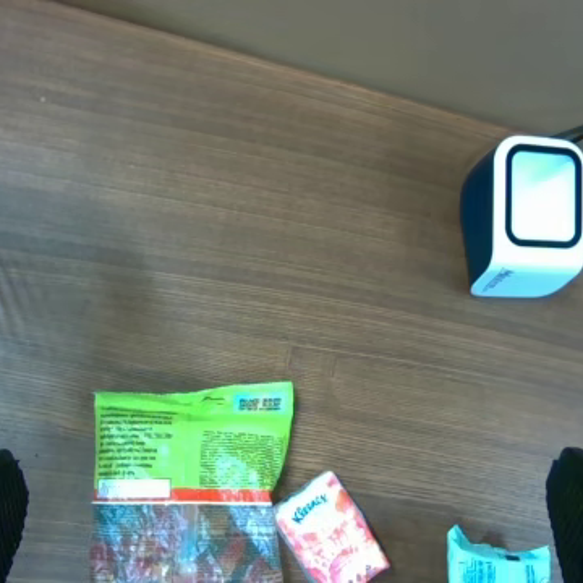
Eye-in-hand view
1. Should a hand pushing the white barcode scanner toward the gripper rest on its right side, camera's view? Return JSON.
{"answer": "yes"}
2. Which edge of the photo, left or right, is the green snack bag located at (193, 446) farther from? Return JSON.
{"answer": "right"}
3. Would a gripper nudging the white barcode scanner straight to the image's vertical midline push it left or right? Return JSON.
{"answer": "left"}
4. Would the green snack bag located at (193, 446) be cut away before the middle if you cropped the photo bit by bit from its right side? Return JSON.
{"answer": "no"}
